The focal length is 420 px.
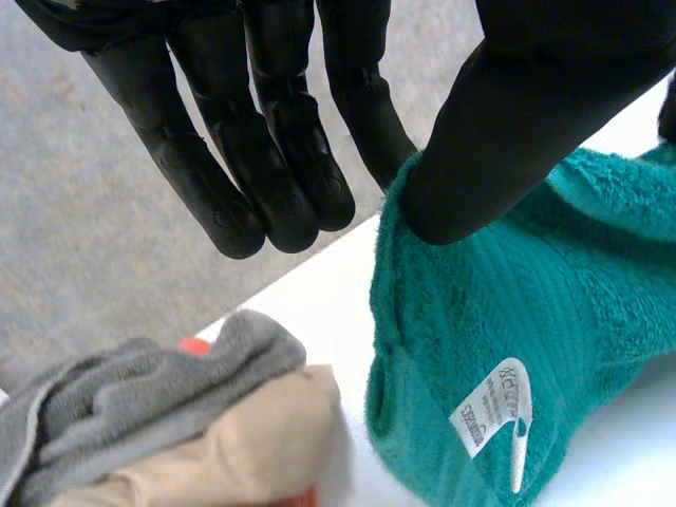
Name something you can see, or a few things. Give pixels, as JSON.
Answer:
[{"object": "white label", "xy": [494, 406]}]

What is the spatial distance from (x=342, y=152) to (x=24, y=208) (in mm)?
488

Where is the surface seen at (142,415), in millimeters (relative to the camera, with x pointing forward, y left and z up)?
(263, 126, -101)

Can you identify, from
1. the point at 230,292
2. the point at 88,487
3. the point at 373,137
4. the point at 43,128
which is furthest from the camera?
the point at 230,292

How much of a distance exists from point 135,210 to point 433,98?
1.860 ft

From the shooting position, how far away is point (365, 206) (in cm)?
79.1

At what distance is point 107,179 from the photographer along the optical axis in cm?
60.0

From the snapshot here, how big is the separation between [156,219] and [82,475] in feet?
1.482

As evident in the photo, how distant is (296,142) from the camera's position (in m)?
0.131

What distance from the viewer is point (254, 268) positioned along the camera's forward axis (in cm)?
72.3

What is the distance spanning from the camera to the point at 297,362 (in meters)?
0.341

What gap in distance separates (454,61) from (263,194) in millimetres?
800

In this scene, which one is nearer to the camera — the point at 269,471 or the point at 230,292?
the point at 269,471

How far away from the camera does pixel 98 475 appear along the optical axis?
0.252m

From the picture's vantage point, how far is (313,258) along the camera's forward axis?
28.95 inches

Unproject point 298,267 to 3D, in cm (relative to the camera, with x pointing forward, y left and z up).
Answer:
(73.4, 7.2, -1.9)

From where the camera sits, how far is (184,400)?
281 millimetres

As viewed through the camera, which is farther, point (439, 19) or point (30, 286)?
point (439, 19)
